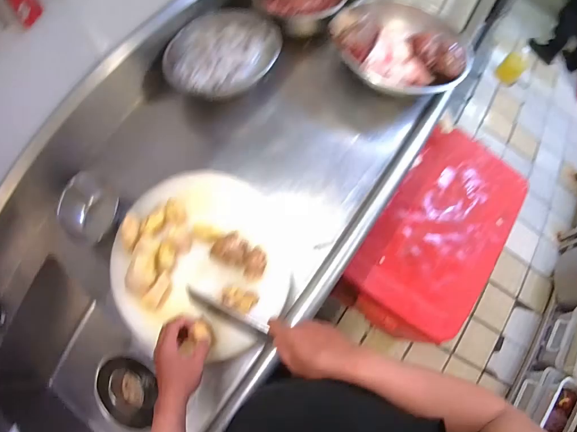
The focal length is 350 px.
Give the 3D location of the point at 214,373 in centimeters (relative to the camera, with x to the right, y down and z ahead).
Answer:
(-17.0, 34.2, 70.3)

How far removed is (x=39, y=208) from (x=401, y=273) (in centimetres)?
99.1

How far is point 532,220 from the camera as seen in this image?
1.523m

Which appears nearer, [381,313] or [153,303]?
[153,303]

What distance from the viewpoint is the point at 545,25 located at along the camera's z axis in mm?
1838

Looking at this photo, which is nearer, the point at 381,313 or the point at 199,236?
the point at 199,236

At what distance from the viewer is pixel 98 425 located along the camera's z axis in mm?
886

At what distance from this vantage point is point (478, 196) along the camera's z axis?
40.57 inches

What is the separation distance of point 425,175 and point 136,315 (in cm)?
91.7

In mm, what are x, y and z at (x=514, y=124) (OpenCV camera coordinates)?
(1373, -571, 1775)

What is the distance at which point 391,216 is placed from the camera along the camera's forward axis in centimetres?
103.4

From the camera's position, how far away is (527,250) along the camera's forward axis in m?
1.501

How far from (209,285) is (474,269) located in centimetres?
76.9

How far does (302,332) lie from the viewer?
0.479 meters

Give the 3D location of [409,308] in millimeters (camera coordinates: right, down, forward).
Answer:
(330, 258, 905)

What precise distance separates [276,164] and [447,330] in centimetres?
65.7

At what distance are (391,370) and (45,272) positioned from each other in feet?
2.830

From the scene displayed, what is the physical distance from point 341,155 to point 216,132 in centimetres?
33.2

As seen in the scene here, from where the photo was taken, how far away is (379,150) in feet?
2.703

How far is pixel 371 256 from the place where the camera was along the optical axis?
99.1cm
